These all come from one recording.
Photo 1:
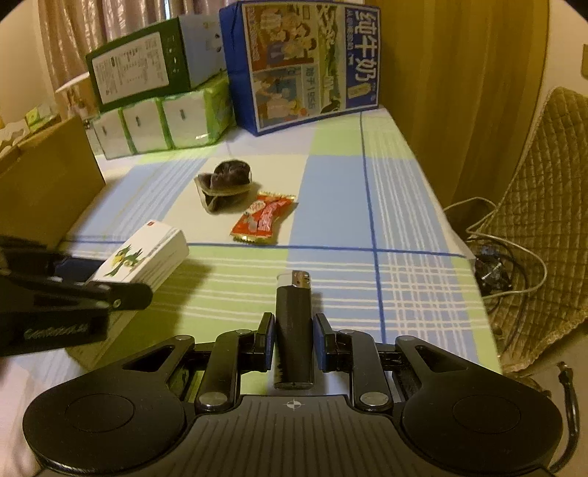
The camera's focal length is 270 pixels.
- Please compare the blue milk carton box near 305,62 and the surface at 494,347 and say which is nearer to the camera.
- The surface at 494,347.
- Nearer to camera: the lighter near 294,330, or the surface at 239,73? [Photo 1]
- The lighter near 294,330.
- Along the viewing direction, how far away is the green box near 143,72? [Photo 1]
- 32.1 cm.
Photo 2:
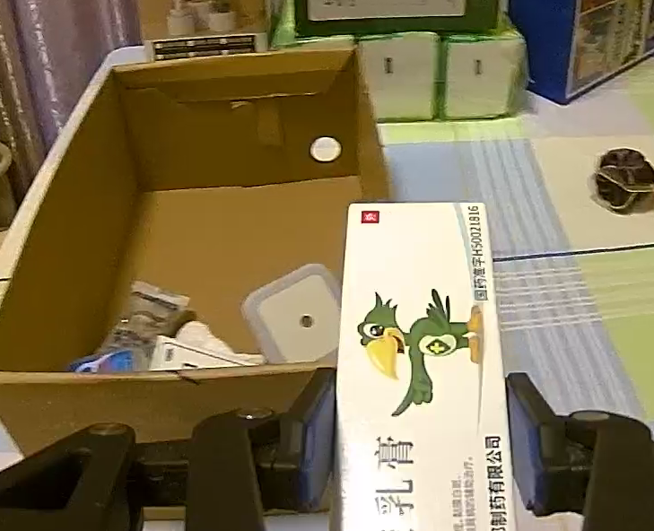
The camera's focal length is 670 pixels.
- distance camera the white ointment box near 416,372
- 15.2 cm.
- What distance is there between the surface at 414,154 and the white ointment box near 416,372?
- 52.7 cm.
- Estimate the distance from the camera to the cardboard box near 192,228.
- 58.4 cm.
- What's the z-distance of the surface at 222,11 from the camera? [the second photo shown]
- 65.2 cm.
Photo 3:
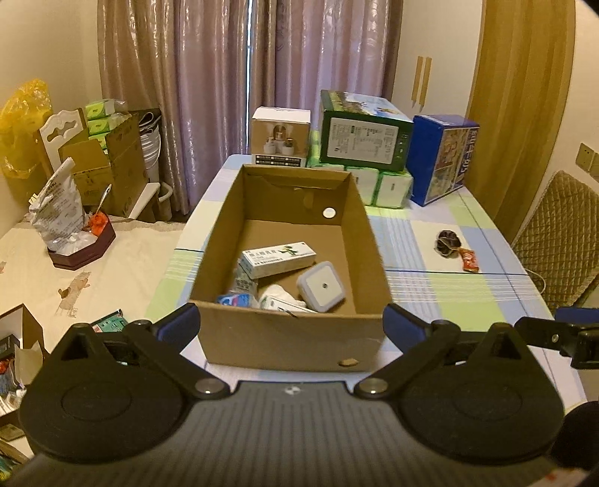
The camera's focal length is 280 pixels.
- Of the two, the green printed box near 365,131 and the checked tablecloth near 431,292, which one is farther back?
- The green printed box.
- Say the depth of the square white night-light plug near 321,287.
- 41.5 cm.
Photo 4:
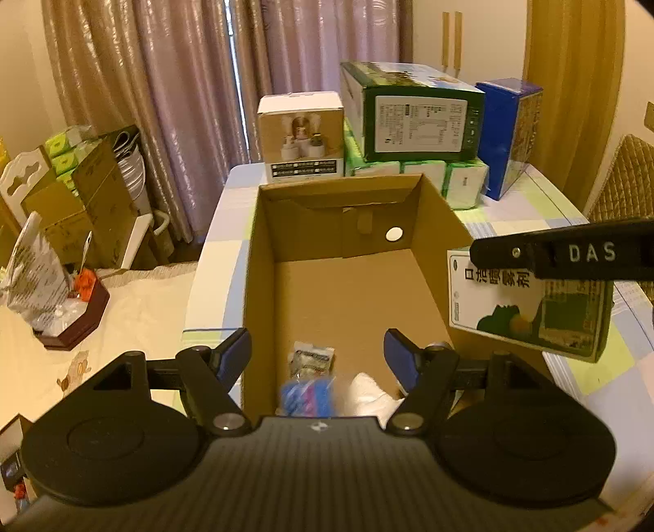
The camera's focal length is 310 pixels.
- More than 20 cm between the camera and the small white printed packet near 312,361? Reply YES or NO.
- YES.
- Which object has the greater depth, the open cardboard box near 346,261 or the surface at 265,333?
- The open cardboard box near 346,261.
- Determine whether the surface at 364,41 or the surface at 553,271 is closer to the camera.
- The surface at 553,271.
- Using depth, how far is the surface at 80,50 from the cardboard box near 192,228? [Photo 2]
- 137.1 cm.
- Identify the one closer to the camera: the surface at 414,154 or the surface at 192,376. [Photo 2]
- The surface at 192,376.
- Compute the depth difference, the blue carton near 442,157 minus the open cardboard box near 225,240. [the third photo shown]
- 19.5 cm.
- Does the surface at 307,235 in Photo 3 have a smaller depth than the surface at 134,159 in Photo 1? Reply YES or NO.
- NO.
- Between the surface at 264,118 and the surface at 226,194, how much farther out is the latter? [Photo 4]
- 17.5 cm.
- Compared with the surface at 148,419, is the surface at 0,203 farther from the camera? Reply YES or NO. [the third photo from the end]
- YES.
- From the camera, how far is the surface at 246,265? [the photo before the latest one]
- 43.9 cm.
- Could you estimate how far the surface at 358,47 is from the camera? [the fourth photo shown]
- 120.4 cm.
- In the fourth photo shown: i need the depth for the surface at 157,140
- 130.6 cm.
